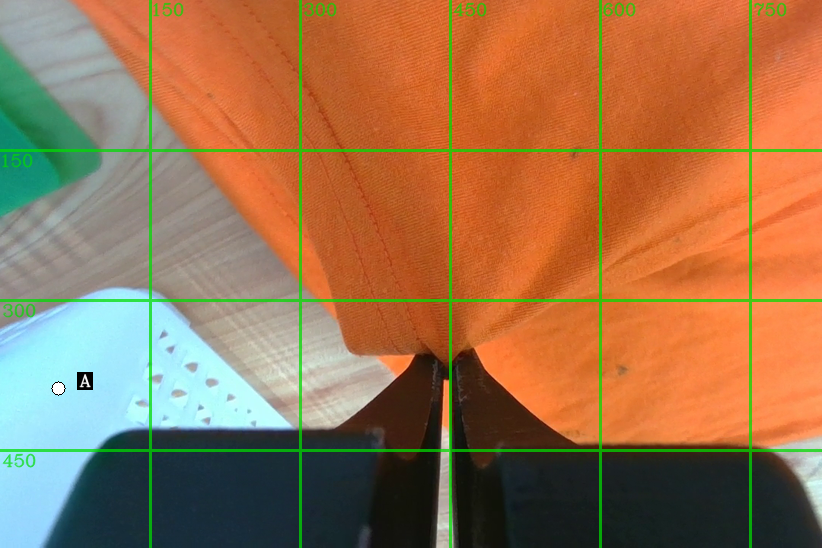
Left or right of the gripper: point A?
left
